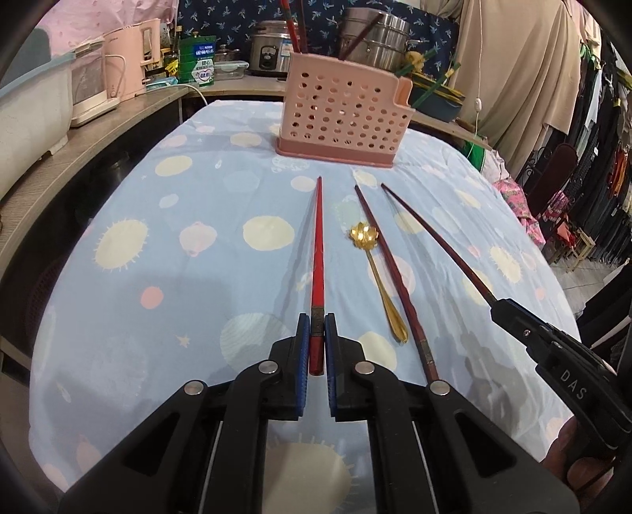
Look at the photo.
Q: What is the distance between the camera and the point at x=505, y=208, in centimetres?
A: It's roughly 37.3 centimetres from the lens.
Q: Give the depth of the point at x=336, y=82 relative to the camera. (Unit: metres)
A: Approximately 0.239 metres.
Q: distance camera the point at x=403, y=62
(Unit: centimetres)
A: I'd estimate 75.6 centimetres.
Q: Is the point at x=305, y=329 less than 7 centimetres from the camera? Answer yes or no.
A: no
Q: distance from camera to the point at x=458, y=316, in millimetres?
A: The camera is 187 millimetres from the point at x=458, y=316.
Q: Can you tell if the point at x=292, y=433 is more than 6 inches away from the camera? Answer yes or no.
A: no
